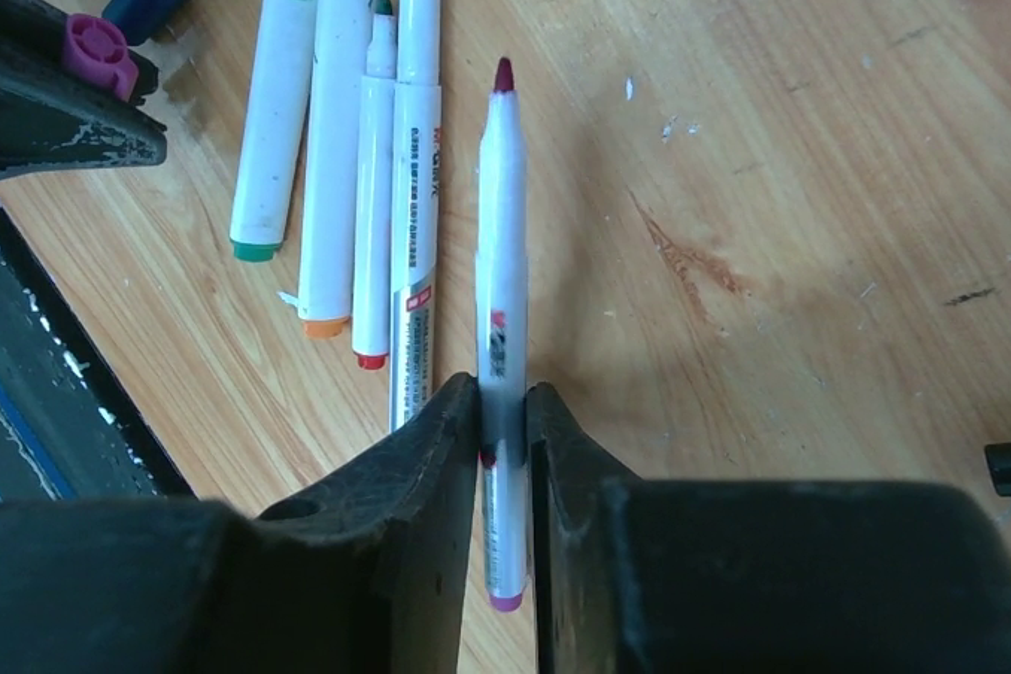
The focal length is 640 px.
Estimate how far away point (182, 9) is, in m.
0.16
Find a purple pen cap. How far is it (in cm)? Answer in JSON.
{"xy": [99, 63], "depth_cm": 14.3}
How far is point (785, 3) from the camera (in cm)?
10.6
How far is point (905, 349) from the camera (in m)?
0.12
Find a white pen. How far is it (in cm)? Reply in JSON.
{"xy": [503, 167], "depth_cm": 11.9}
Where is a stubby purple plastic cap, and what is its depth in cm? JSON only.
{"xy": [503, 603], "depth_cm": 15.1}
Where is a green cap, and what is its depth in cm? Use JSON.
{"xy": [249, 252], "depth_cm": 16.6}
